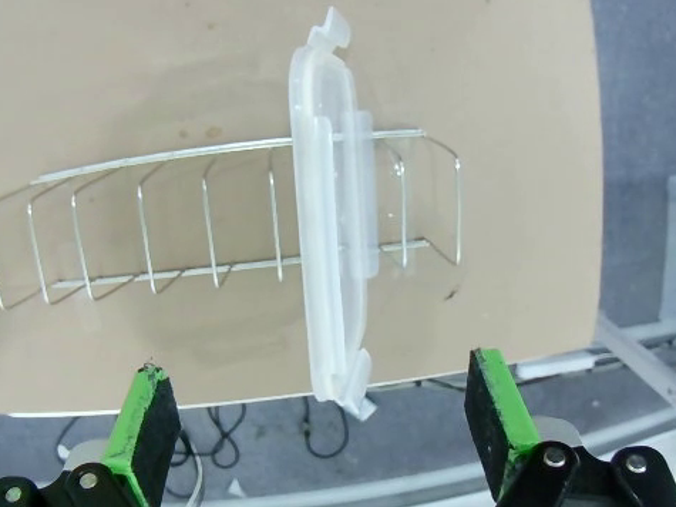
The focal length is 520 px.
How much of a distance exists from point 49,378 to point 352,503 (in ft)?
4.27

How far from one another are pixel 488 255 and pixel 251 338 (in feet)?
0.67

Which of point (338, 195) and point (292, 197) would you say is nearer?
point (338, 195)

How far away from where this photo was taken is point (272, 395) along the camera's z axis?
1.398 feet

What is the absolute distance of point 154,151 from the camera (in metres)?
0.37

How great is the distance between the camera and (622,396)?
154.9 cm

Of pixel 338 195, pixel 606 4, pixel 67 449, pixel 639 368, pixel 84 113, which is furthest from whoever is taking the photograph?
pixel 67 449

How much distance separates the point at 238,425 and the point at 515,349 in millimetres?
1153

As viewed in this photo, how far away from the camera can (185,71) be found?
35.4cm

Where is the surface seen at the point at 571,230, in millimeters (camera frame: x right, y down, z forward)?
(200, -20, 415)

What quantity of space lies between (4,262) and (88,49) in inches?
7.45

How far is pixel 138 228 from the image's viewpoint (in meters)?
0.38

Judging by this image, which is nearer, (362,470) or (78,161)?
(78,161)

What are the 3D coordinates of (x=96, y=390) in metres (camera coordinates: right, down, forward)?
(-0.212, 0.120, 0.411)

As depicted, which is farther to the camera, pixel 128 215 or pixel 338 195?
pixel 128 215

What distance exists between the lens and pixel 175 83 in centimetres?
35.5

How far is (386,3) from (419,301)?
23.4 centimetres

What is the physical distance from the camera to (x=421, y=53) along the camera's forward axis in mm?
367

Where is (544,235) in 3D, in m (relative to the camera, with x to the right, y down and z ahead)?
(0.173, -0.015, 0.414)

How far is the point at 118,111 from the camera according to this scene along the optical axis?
0.36 metres

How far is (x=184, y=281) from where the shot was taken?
1.292 ft

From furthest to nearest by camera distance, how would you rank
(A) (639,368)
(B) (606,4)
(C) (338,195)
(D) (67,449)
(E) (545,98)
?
1. (D) (67,449)
2. (B) (606,4)
3. (A) (639,368)
4. (E) (545,98)
5. (C) (338,195)

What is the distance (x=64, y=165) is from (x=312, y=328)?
25.5 centimetres
